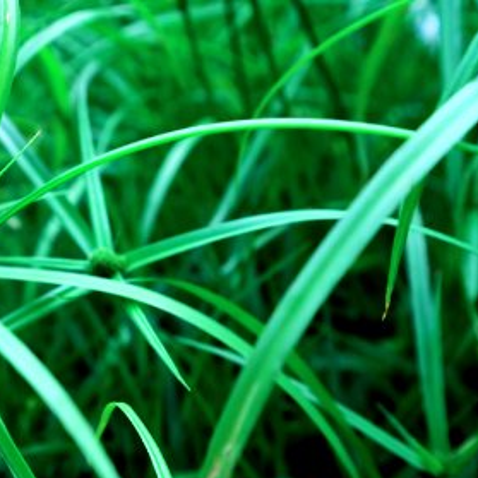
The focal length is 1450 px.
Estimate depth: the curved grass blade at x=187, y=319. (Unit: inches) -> 10.8 inches
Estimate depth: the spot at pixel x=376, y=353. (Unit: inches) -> 16.4 inches
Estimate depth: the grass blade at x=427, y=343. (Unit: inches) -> 13.1 inches
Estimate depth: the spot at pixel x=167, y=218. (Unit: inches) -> 17.7 inches
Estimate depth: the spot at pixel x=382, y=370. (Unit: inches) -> 16.3 inches
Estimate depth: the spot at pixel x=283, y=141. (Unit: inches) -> 17.5 inches
